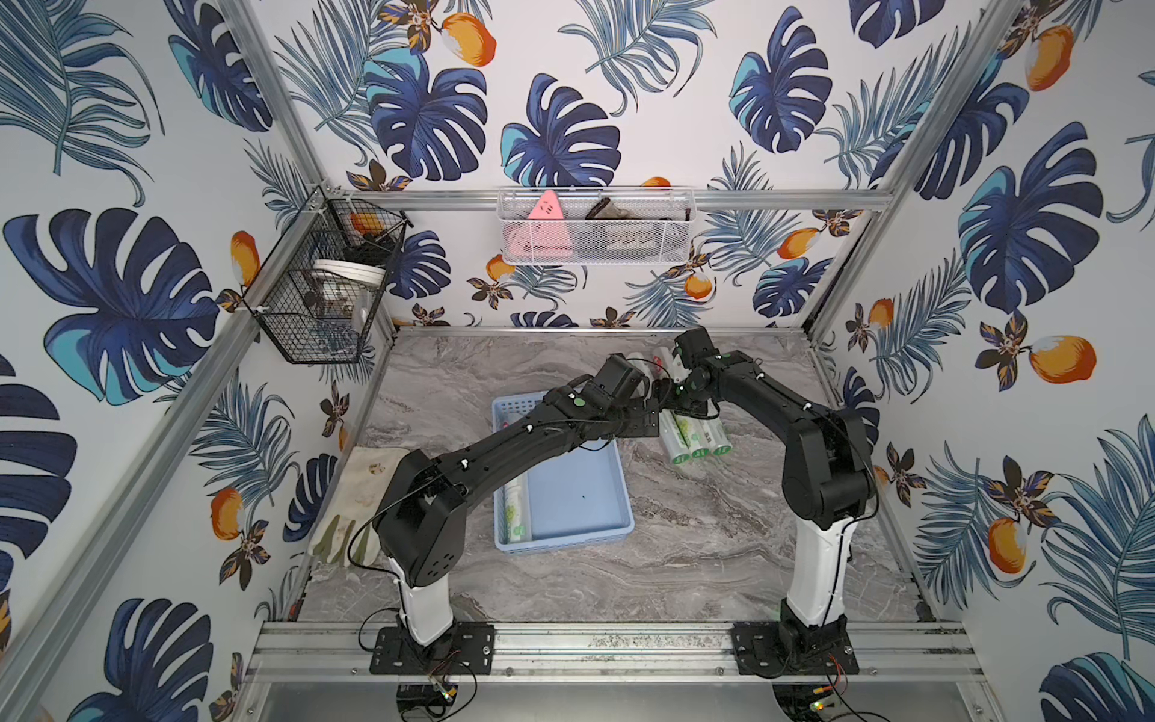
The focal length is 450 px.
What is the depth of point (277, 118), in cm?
81.2
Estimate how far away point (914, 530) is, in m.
0.906
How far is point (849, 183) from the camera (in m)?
0.953
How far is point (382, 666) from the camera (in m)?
0.742
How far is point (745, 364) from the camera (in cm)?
71.9
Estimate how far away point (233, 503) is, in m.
0.717
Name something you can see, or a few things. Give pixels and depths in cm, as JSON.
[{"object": "brown item in basket", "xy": [604, 210], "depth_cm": 92.3}, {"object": "white bowl in basket", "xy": [348, 275], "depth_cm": 80.2}, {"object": "pink triangular item", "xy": [541, 237], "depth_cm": 88.7}, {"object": "aluminium front rail", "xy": [527, 650], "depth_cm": 77.1}]
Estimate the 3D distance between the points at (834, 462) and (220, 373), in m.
0.850
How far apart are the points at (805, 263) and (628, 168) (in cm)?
51.3
